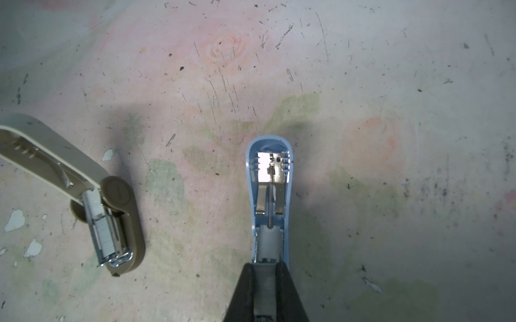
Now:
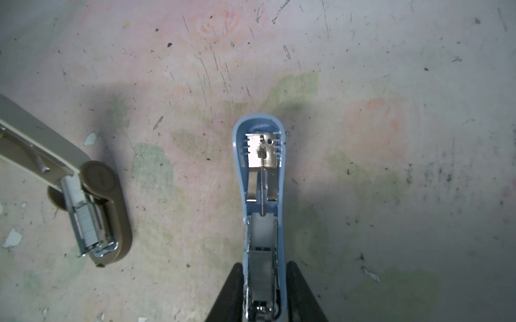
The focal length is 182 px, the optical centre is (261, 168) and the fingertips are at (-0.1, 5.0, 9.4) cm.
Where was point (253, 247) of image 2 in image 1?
[260, 258]
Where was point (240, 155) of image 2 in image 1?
[251, 171]
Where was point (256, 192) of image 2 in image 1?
[265, 206]
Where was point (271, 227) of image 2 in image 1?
[278, 239]
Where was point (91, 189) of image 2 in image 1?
[109, 202]
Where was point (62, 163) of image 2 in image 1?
[84, 178]
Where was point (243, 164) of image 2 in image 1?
[254, 179]
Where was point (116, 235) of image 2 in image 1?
[131, 246]
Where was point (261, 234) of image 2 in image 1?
[268, 246]
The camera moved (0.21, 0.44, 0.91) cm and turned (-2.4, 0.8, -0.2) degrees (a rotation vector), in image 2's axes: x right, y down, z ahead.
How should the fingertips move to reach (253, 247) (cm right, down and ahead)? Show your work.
In image 1: (260, 258)
Lens distortion: small
Corrected for the turn = (260, 258) rotated by (2.4, -0.8, 0.2) degrees = (257, 249)
Parallax in x = 257 - 253 = 4 px, too small to triangulate
Depth ~ 10.5 cm
Right of the camera ~ -0.5 cm
Down from the camera ~ 4.2 cm
Offset = (right, down, depth) - fingertips = (-0.5, 4.2, 10.5) - (-0.1, 5.0, 9.4) = (-0.4, -0.8, 1.1) cm
Would the fingertips close on that exact spot? maybe
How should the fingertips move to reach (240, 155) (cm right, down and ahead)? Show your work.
In image 1: (251, 171)
Lens distortion: small
Corrected for the turn = (251, 171) rotated by (2.4, -0.8, 0.2) degrees = (248, 163)
Parallax in x = 248 - 240 = 8 px, too small to triangulate
Depth ~ 9.8 cm
Right of the camera = (x - centre x) * depth / focal length = (240 - 261) * 9.8 / 182 = -1.1 cm
Down from the camera = (y - centre y) * depth / focal length = (155 - 168) * 9.8 / 182 = -0.7 cm
Offset = (right, down, depth) - fingertips = (-1.1, -0.7, 9.8) - (-0.1, 5.0, 9.4) = (-1.0, -5.7, 0.4) cm
Would the fingertips close on that exact spot? no
